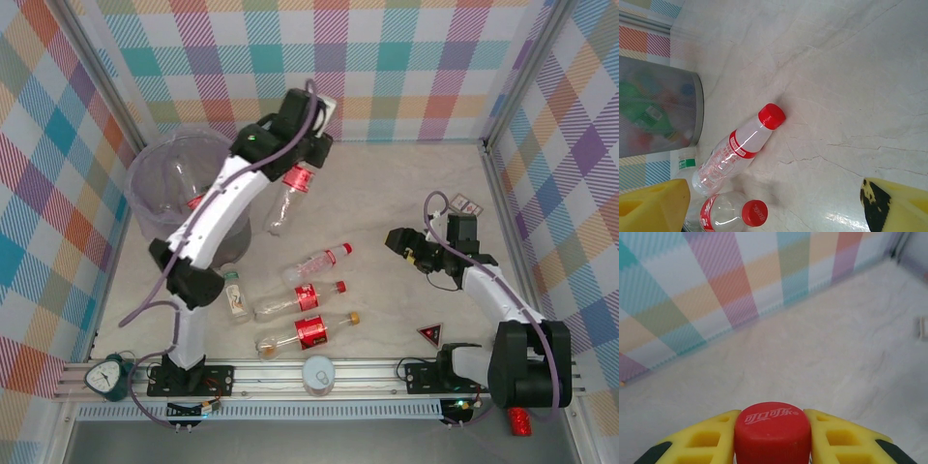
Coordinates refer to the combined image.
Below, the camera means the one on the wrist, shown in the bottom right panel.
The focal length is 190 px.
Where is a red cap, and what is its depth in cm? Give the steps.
Pixel: (772, 423)
Edges: (734, 432), (810, 432)
Span in pixels = 810 − 734 = 76 px
True span ≈ 2.8 cm
Distance = focal length × true span / span in pixels = 190 × 2.8 / 76 = 7.0 cm
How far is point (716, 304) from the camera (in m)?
0.473
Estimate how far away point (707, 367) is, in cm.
50.0
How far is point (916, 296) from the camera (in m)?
0.524
